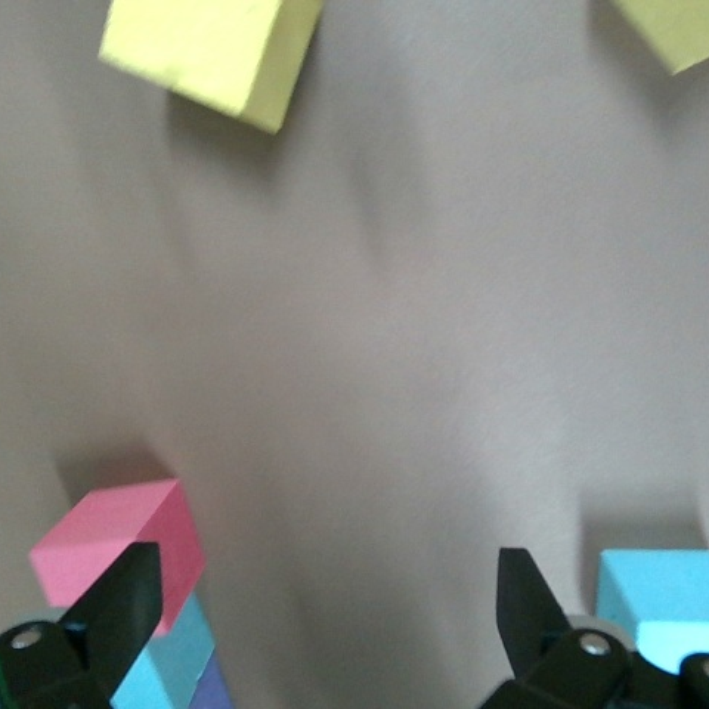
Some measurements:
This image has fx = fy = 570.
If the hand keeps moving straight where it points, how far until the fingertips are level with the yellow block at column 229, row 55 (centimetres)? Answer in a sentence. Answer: The remaining forward travel before the fingers are even with the yellow block at column 229, row 55 is 6.2 centimetres.
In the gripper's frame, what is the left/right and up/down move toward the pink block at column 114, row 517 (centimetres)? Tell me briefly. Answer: Go 12.6 centimetres to the left and 3.5 centimetres down.
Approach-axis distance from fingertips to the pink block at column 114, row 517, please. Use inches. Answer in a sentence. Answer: For the fingertips to be even with the pink block at column 114, row 517, the arm must advance 5.6 inches.
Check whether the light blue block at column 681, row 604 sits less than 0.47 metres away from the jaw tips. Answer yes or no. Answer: yes
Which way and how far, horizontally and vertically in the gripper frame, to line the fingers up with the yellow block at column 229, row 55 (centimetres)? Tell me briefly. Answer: Shift 4.0 centimetres to the left and 17.1 centimetres up.
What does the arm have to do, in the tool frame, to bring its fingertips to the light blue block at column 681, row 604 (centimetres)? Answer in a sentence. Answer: Shift 16.6 centimetres to the right, 6.9 centimetres down and 11.2 centimetres forward.
